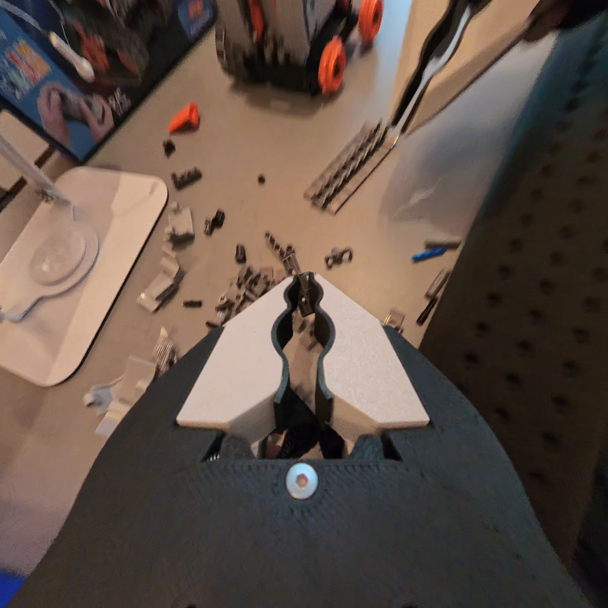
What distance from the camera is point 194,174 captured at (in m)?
0.268

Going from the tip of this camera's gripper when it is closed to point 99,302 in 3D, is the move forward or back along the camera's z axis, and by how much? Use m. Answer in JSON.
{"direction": "forward", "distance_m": 0.092}

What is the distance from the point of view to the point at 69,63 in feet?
0.884

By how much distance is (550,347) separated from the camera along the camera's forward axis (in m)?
0.150

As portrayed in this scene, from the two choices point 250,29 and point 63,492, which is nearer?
point 63,492

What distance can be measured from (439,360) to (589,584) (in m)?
0.221

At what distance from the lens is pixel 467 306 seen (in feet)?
0.551

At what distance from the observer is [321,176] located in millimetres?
244

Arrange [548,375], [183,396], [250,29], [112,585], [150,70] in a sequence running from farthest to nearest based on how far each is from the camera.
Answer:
[150,70] → [250,29] → [548,375] → [183,396] → [112,585]

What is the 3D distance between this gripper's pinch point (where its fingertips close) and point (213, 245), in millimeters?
133

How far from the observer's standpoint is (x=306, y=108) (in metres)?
0.277

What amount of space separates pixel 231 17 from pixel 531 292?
341 mm

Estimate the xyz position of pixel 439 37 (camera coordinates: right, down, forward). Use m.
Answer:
(0.075, -0.148, 0.142)

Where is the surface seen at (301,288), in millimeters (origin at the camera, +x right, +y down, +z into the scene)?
(-1, -9, 142)

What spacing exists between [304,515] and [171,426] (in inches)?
1.49

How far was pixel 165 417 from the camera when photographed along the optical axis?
0.064 meters

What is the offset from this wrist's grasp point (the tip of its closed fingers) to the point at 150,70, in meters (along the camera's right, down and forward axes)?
(-0.196, -0.282, 0.173)

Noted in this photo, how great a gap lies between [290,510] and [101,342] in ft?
0.857

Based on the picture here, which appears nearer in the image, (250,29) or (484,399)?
(484,399)

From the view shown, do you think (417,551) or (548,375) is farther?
(548,375)

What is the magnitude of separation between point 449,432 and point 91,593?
0.232 feet

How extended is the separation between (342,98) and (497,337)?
27.7 cm

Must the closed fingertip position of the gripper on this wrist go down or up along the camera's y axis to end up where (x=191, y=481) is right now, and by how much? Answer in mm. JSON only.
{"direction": "down", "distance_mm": 50}

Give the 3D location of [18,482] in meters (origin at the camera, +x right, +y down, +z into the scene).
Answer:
(-0.228, 0.143, 0.204)

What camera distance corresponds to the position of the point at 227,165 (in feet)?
0.896

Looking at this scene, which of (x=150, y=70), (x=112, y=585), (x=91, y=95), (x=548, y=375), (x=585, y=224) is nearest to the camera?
(x=112, y=585)

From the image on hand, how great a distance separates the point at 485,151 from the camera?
8.71 inches
